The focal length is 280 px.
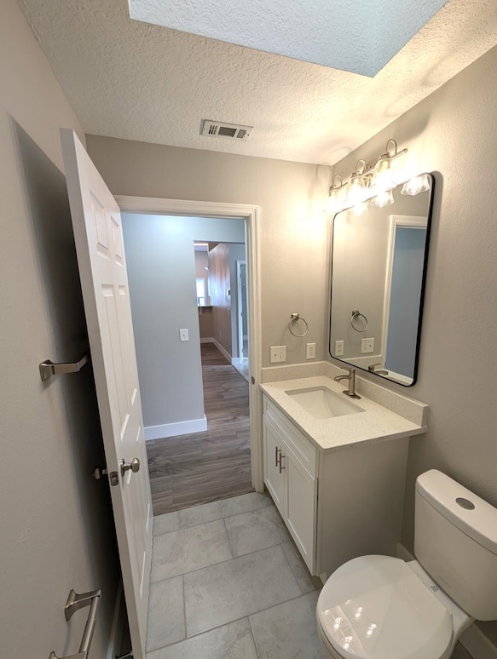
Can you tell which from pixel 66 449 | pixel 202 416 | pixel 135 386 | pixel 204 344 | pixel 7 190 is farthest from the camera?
pixel 204 344

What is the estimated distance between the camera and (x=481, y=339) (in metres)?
1.06

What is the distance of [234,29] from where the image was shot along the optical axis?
3.29ft

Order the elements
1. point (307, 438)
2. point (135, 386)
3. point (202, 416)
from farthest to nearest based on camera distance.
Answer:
point (202, 416) → point (135, 386) → point (307, 438)

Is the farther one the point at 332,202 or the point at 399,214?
the point at 332,202

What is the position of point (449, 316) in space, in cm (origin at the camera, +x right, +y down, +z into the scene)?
(87, -5, 118)

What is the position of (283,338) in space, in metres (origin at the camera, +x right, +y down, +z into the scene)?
(0.26, 0.07, 1.99)

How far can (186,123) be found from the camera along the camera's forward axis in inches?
56.9

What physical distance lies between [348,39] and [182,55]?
65cm

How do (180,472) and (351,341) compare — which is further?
(180,472)

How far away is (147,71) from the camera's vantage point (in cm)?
112

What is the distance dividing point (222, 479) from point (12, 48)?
253 cm

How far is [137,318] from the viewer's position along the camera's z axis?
2.72 m

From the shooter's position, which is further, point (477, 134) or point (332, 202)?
point (332, 202)

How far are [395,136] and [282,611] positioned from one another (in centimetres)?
243

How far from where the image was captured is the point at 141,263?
2657mm

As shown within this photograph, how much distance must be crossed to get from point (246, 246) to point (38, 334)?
4.61 feet

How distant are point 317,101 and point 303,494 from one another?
1900 millimetres

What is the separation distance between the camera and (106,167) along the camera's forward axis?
62.8 inches

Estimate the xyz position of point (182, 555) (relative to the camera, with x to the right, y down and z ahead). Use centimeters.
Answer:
(-39, 136, 161)

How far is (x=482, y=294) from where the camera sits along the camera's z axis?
1047mm

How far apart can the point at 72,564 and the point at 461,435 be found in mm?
1507

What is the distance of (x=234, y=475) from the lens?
2.30m
